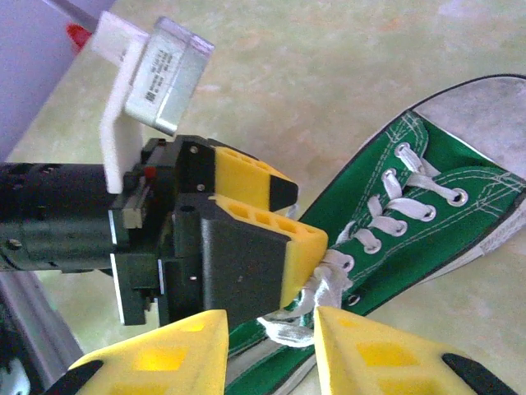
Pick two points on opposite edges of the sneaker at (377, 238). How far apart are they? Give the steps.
Real size: about 7.6 cm
Endpoints: (335, 177), (410, 285)
Size in the image = sqrt((410 - 335)^2 + (285 - 177)^2) = 131 px
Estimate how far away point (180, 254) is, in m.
0.128
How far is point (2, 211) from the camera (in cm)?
14.2
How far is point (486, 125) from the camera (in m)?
0.162
